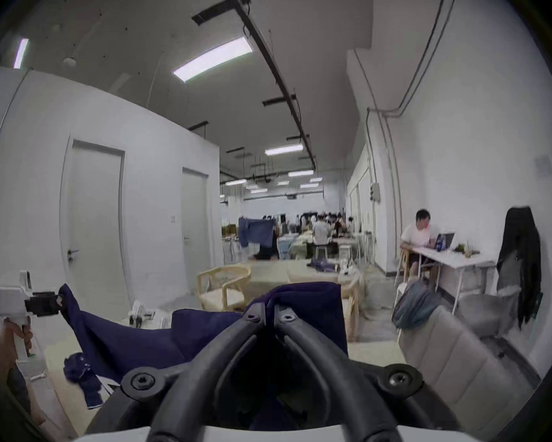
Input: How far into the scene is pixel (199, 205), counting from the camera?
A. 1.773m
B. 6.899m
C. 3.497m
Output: C.
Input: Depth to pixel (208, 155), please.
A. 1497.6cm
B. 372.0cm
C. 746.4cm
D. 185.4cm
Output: B.
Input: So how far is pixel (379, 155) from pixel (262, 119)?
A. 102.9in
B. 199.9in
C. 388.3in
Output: B.
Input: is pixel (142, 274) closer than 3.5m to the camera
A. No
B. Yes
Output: B.
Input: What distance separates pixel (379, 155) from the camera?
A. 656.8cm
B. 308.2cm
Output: B.
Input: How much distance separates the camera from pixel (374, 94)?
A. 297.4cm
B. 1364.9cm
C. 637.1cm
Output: A.
